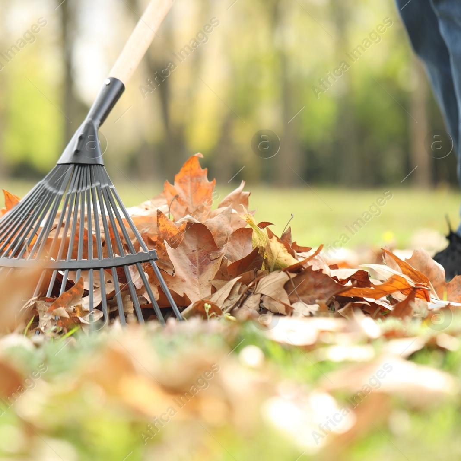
measured depth of the pile of dry leaves seen at column 235, row 265 (feet)	4.8
the black metal rake ferrule seen at column 91, row 125 width, estimated (feet)	0.1
physical length of the black metal rake ferrule seen at column 91, row 125 (feet)	0.6
the black metal rake ferrule seen at column 91, row 125 camera depth (feet)	5.0
estimated depth of the rake head seen at column 77, row 233 (feet)	5.1
